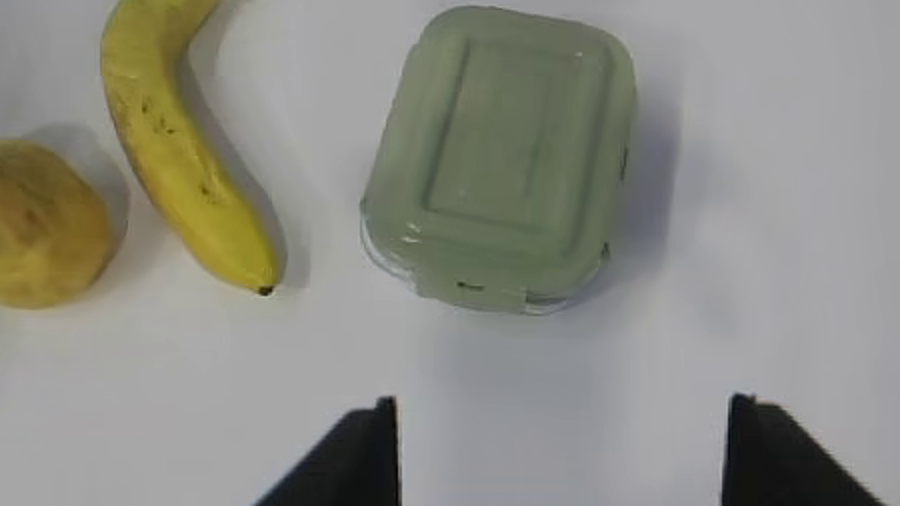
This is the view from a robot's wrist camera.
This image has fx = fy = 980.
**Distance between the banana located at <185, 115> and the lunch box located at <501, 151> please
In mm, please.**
148 millimetres

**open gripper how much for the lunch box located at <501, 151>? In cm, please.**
10.3 centimetres

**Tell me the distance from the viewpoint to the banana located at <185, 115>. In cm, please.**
44.4 centimetres

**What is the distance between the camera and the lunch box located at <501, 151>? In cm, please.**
41.6 centimetres

